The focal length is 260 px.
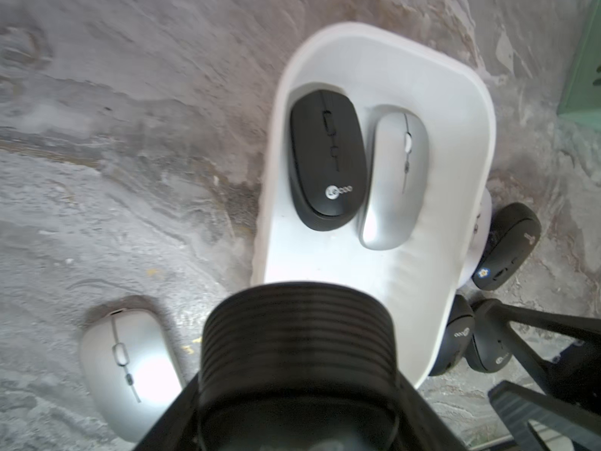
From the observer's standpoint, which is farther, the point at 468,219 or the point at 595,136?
the point at 595,136

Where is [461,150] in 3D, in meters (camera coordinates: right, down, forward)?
(0.120, -0.052, 0.194)

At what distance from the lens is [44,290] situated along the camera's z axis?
0.17m

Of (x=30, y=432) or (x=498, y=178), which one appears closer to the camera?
(x=30, y=432)

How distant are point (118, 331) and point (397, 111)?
258 mm

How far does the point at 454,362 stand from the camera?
29.2 centimetres

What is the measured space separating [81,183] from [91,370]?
0.12 metres

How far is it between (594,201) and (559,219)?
0.07m

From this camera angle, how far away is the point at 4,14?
13.6cm

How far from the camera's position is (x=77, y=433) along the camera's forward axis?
19.5 centimetres

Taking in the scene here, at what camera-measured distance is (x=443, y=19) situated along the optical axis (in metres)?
0.22

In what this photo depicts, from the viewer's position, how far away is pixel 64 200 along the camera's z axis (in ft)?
0.53

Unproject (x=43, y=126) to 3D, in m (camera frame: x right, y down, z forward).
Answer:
(-0.154, -0.056, 0.151)

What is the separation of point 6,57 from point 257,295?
0.20 metres

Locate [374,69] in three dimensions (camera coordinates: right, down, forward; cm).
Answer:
(4.8, -9.5, 17.0)

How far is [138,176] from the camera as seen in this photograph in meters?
0.17

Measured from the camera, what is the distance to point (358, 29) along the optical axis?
13.6cm

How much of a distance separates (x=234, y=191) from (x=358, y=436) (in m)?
0.17

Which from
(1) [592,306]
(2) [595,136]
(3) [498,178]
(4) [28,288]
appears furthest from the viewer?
(1) [592,306]

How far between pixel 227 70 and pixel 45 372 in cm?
24.0

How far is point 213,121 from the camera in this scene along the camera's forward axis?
0.18 meters

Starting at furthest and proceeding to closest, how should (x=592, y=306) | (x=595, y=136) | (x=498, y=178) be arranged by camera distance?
1. (x=592, y=306)
2. (x=595, y=136)
3. (x=498, y=178)
